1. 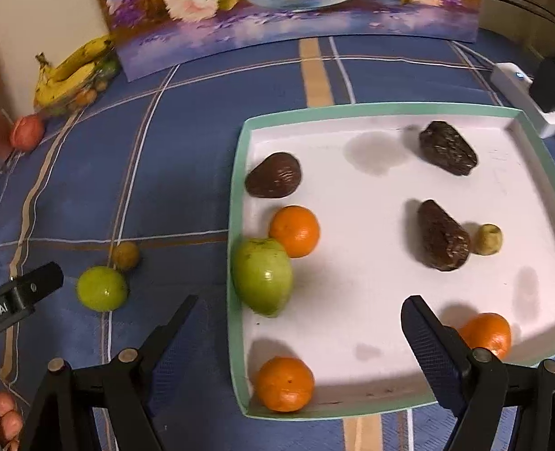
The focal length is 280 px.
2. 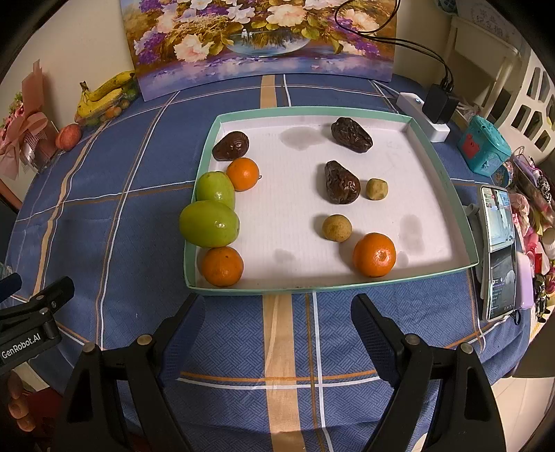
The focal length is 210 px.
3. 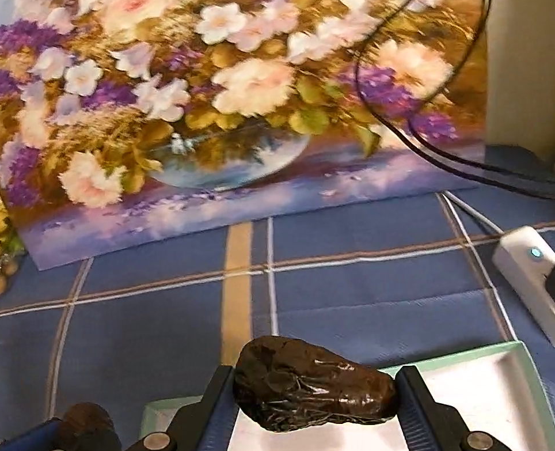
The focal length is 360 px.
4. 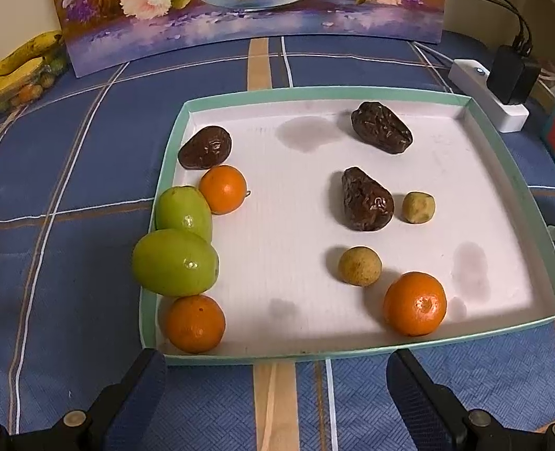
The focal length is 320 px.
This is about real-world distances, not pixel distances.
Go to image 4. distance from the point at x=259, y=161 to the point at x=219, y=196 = 6.2 centimetres
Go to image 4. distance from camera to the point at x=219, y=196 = 21.7 centimetres
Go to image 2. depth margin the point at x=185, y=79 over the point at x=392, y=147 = 9.6 centimetres
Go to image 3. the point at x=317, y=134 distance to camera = 33.7 centimetres
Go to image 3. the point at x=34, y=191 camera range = 35.3 centimetres
